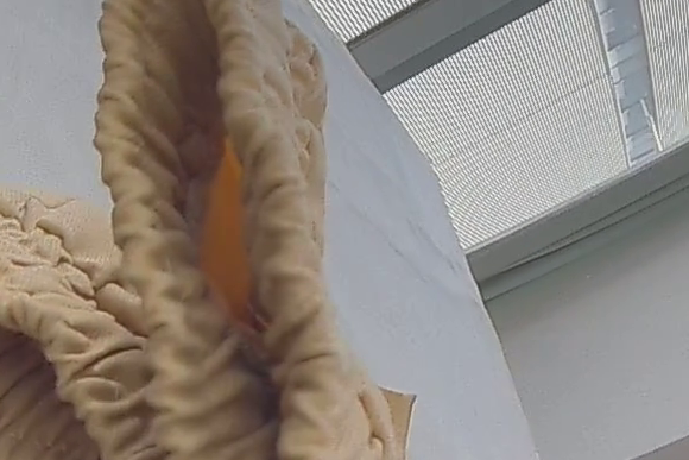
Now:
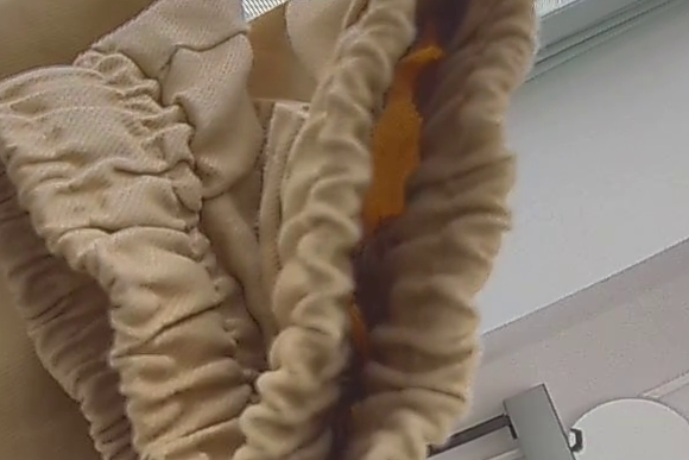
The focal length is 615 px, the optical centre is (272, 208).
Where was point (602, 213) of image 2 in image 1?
out of view
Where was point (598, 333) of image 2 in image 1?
out of view
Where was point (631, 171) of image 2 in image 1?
out of view
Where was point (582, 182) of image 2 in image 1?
out of view
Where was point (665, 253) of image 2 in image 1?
out of view
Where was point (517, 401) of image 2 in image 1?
out of view
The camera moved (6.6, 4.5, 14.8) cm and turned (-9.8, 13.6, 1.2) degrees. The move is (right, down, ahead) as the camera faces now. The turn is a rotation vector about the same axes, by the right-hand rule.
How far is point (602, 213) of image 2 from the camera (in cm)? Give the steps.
Same point in image 1: out of view, so can't triangulate
Depth ≈ 192.2 cm
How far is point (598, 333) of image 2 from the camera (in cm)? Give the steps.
Same point in image 1: out of view, so can't triangulate
Depth ≈ 242.2 cm
